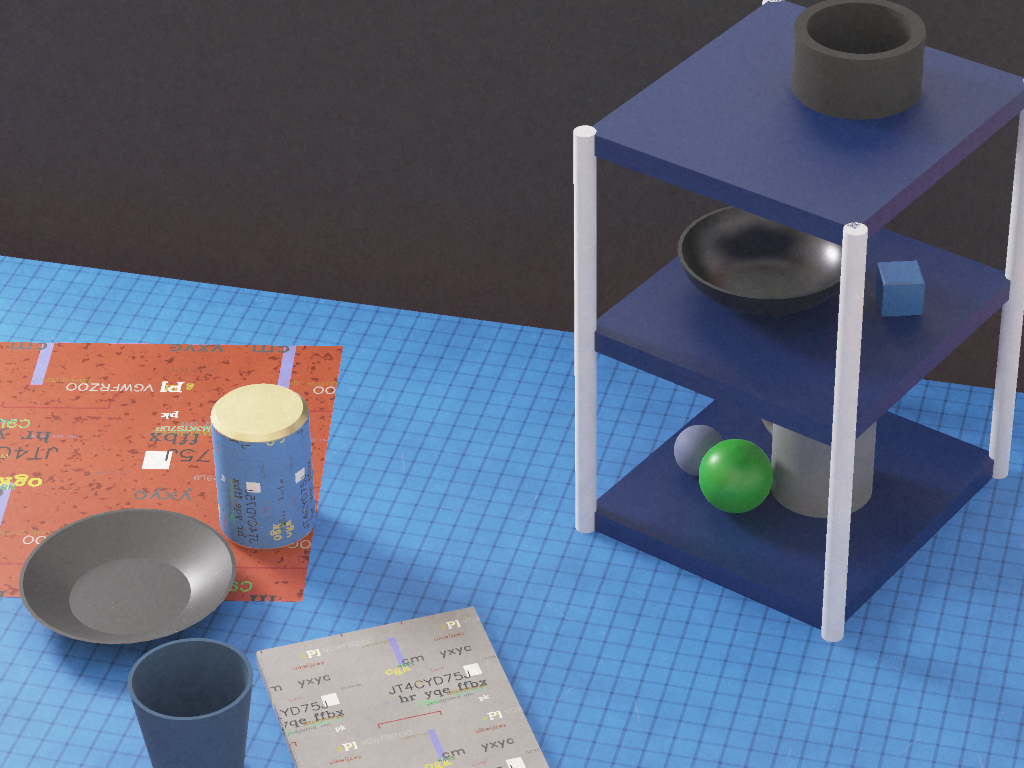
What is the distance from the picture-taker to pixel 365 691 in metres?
2.200

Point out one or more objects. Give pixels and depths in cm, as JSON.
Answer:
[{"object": "ball", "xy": [735, 475], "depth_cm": 231.7}]

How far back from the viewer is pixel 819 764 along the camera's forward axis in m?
2.146

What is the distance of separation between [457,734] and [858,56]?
0.553m

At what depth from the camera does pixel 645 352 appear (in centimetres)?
223.8

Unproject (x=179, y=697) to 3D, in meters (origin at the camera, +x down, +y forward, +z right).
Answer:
(0.219, 2.146, -0.232)

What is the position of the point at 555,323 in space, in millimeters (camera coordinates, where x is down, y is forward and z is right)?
(-54, 2717, 38)

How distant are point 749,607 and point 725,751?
16.1 centimetres

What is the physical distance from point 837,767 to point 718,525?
0.264m

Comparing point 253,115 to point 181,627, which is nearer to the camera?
point 181,627

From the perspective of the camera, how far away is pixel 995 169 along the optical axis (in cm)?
251.5

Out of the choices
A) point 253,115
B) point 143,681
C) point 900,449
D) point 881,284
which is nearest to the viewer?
point 143,681

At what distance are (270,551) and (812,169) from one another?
533mm

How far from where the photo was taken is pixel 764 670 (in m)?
2.229

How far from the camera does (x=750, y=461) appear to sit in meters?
2.321

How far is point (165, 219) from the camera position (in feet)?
9.065

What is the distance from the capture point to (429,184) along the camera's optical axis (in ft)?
8.751
